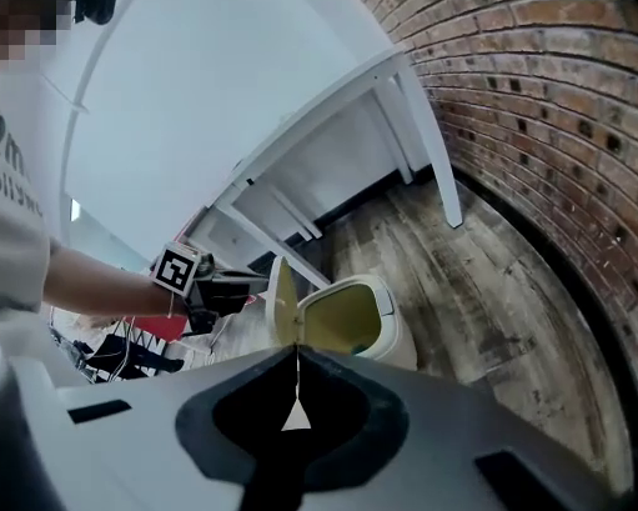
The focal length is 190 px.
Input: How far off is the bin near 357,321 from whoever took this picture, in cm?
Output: About 59.8 cm.
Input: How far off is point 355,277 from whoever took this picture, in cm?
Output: About 48.7 cm.
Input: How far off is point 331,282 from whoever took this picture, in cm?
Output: About 108.7 cm.
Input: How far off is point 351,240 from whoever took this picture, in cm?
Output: About 119.7 cm.
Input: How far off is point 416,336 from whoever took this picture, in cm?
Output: About 64.9 cm.
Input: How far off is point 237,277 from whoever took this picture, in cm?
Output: About 30.5 cm.
